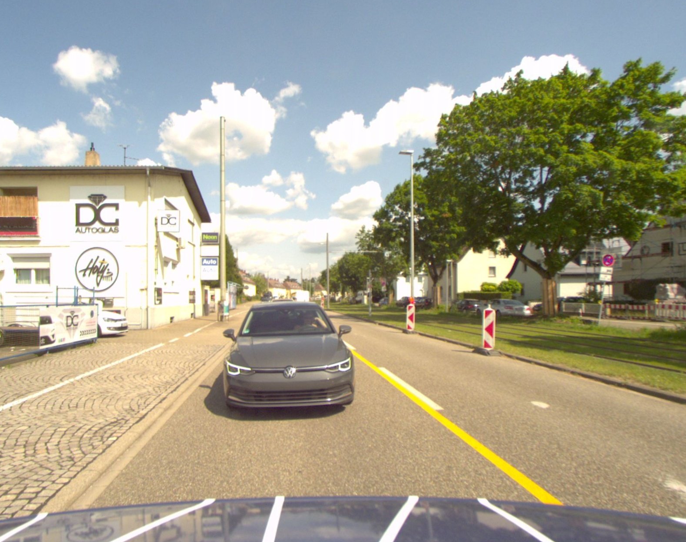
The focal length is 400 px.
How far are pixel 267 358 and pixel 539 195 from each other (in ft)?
96.0

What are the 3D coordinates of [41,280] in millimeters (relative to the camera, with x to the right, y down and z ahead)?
(-14060, 411, 16393)

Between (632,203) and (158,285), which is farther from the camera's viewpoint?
(632,203)

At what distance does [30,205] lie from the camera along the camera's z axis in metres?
15.8

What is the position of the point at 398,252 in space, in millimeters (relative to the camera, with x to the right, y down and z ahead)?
(6943, -2378, 55957)

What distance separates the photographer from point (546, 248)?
25.1m

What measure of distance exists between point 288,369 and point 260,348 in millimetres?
853

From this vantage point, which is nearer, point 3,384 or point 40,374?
point 3,384

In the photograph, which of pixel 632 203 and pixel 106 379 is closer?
pixel 106 379

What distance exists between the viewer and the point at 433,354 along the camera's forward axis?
37.3ft

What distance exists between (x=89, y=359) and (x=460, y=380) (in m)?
8.81

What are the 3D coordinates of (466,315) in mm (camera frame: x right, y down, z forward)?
(8770, 3389, 30863)

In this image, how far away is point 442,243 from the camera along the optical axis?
38.4 metres

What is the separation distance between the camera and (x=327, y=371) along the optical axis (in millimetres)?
4886

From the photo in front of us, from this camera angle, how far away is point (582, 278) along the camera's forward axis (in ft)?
151

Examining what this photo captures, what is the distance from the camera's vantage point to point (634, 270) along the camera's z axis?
36973mm

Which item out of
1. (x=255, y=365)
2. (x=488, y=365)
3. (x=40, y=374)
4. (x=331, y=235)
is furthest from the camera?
(x=331, y=235)

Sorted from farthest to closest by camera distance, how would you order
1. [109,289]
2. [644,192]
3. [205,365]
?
1. [644,192]
2. [109,289]
3. [205,365]

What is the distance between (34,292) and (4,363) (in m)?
9.71

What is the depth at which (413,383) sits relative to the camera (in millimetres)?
7331

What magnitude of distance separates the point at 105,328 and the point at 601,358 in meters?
15.1

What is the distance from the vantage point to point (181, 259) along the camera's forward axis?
2169 cm

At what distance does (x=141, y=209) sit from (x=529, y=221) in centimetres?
2281
